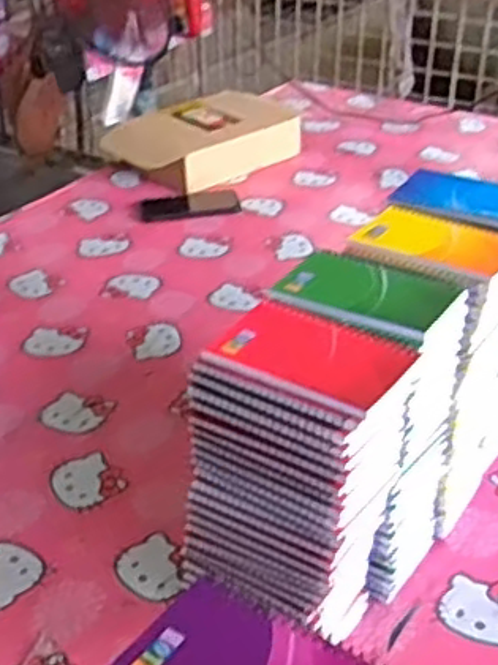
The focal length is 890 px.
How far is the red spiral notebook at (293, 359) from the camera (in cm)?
60.4
